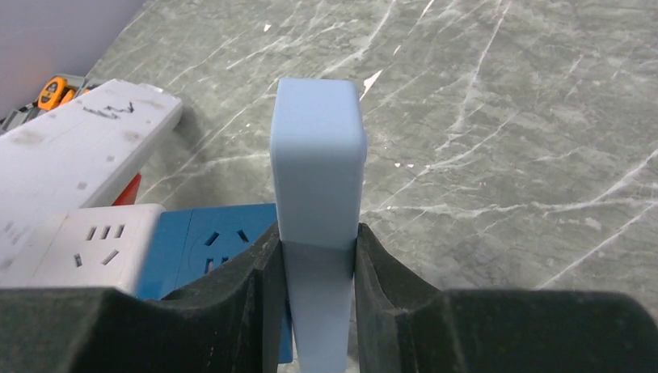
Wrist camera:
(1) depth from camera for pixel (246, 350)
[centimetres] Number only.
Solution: 7.0
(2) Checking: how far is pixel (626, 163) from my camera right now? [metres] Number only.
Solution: 0.209
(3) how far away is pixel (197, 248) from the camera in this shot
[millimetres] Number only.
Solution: 154
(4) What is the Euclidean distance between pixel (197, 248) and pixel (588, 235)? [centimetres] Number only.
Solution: 21.8
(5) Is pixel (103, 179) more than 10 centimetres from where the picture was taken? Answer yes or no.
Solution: Yes.
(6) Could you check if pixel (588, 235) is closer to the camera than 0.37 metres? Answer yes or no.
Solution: Yes.
